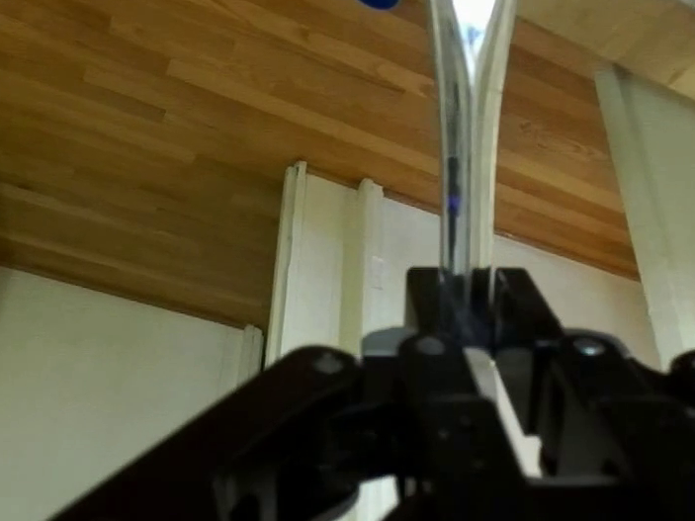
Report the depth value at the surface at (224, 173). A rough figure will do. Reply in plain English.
Relative to the camera, the surface at (224, 173) sits at a depth of 7 ft.

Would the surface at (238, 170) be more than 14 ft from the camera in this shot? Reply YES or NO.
NO

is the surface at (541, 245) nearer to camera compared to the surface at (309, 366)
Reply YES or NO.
NO

